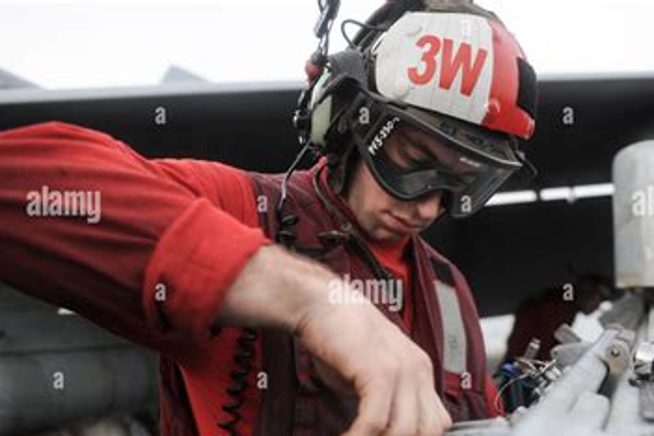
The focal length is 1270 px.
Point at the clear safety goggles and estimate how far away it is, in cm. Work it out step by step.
Pixel: (433, 155)
Edges: (351, 127), (531, 168)
Size in pixels = √((531 - 351)² + (168 - 127)²) = 185 px
True size ≈ 20.0 cm
Distance = focal length · true size / size in pixels = 1270 · 20.0 / 185 = 137.3 cm
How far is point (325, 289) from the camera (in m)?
1.01
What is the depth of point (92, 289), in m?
1.01
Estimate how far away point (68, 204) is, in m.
1.02
